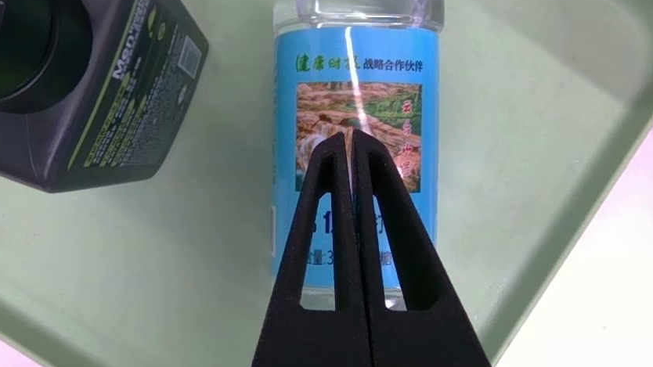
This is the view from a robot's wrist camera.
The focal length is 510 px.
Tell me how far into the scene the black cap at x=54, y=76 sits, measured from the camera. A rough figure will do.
10 centimeters
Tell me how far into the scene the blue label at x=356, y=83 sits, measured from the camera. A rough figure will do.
16 centimeters
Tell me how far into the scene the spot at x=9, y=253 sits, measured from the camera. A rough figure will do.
21 centimeters
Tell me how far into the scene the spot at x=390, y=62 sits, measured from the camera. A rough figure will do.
16 centimeters
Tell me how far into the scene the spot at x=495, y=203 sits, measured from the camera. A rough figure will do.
23 centimeters
